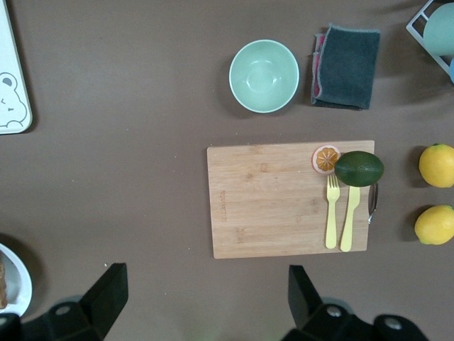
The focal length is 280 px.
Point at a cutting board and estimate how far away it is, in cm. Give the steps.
Location: (268, 202)
Opposite edges: (290, 143), (295, 254)
Apparent size = √((295 − 290)² + (254 − 143)²) = 111 px
Actual size ≈ 23.8 cm
Depth = focal length × actual size ÷ apparent size = 280 × 23.8 ÷ 111 = 60.0 cm
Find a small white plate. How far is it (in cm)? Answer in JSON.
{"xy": [18, 278], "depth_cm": 58.5}
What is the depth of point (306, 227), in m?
0.57
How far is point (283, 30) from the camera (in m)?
0.50
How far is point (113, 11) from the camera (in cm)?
49.3
